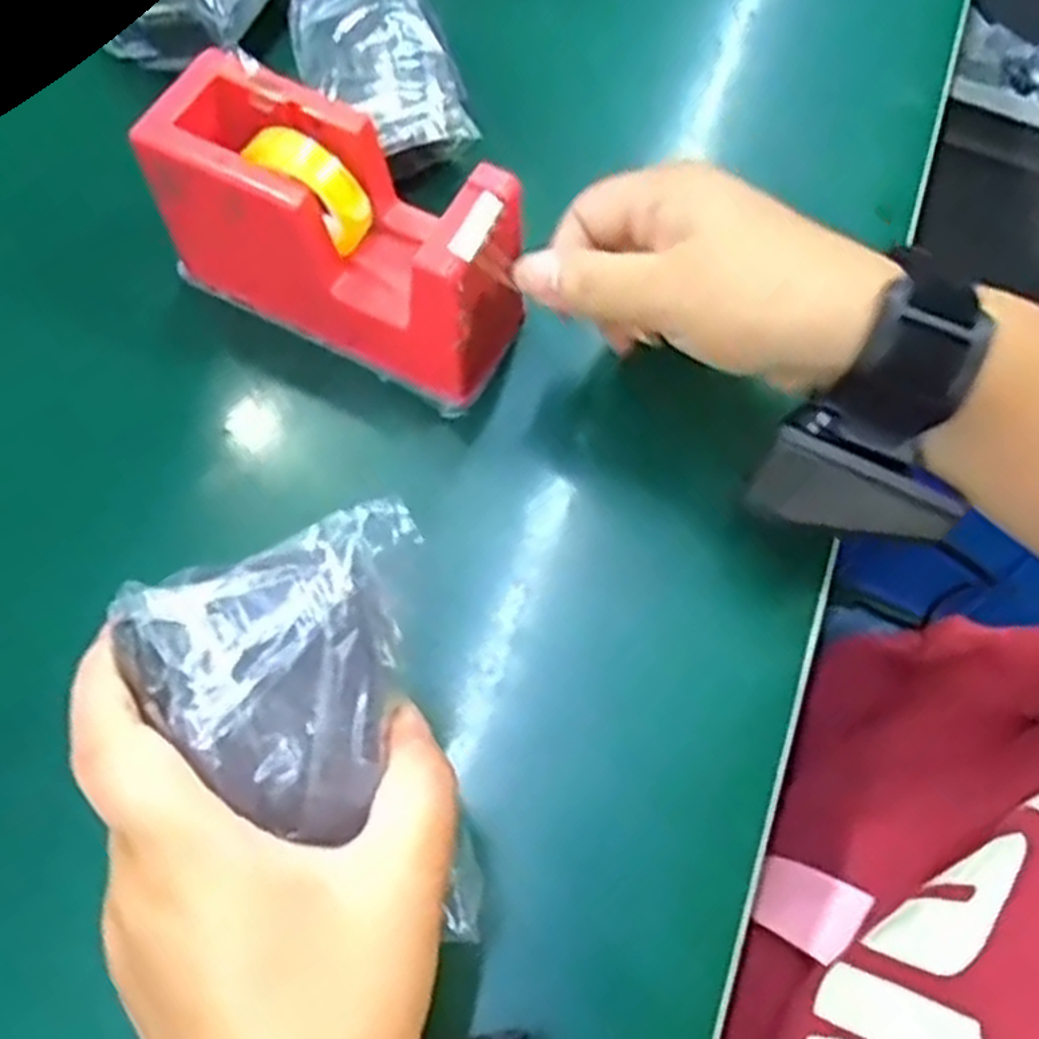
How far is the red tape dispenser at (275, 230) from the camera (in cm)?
35.4
